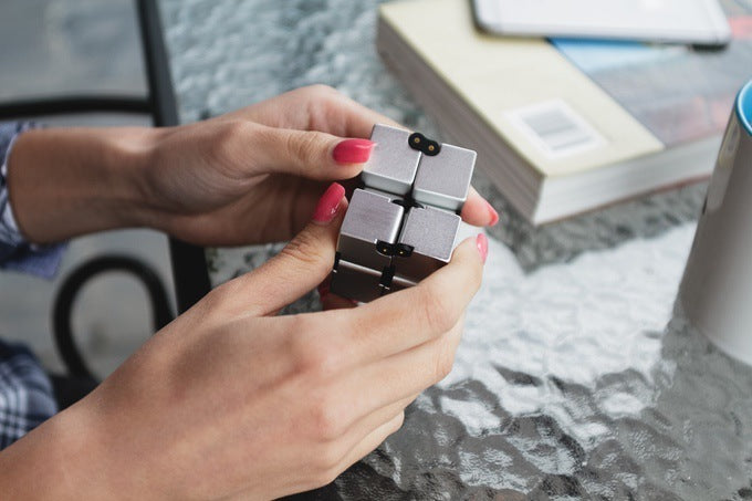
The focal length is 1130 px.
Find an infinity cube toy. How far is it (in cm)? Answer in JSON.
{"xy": [401, 215], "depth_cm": 37.1}
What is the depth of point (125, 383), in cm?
35.9
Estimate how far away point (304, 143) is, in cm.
39.8
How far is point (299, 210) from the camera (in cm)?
46.1
